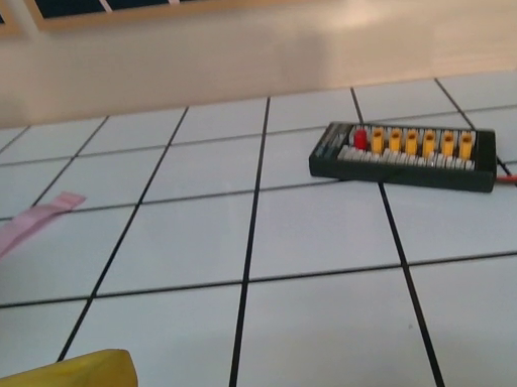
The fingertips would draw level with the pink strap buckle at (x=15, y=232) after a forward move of 211 mm.
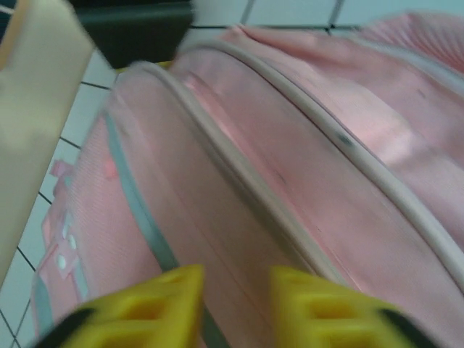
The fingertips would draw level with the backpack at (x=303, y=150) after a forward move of 37 mm.
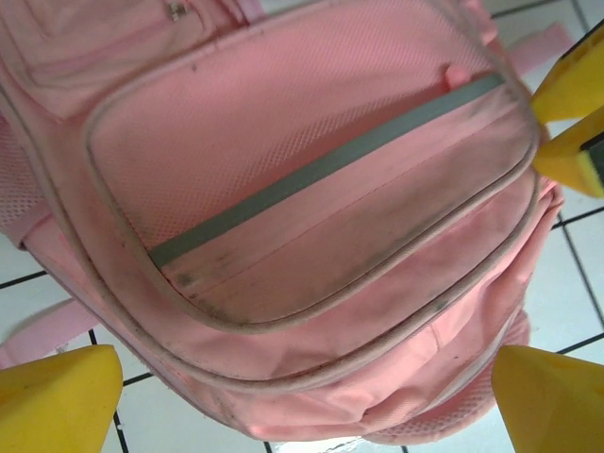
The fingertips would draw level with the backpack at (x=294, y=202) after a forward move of 95 mm.
